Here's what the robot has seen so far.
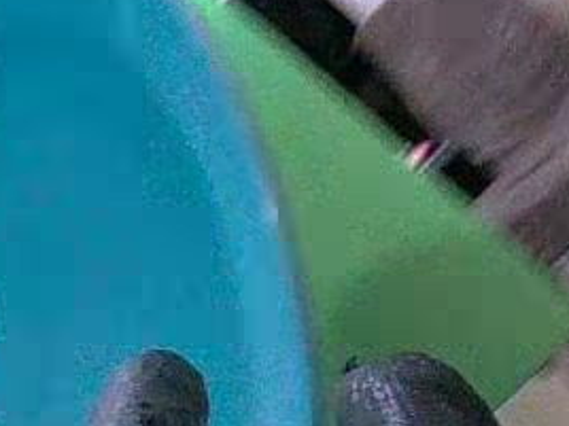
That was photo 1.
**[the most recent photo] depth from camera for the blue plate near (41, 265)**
21.8cm

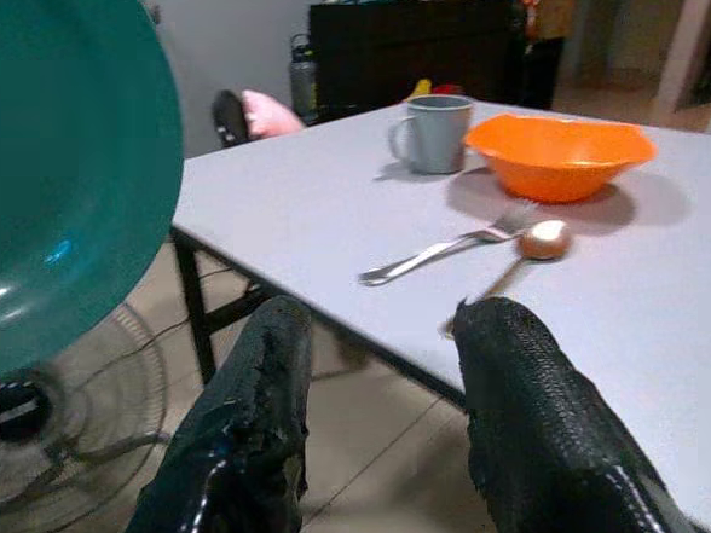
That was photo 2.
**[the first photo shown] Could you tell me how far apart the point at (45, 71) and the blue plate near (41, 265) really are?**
5.1cm

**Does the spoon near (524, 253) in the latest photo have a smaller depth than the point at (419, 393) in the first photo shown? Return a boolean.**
False

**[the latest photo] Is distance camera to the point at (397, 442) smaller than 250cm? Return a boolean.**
True

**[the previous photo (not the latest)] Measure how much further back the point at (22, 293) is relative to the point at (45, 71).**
3.0cm

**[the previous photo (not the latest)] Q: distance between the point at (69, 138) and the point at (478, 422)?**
14.1cm

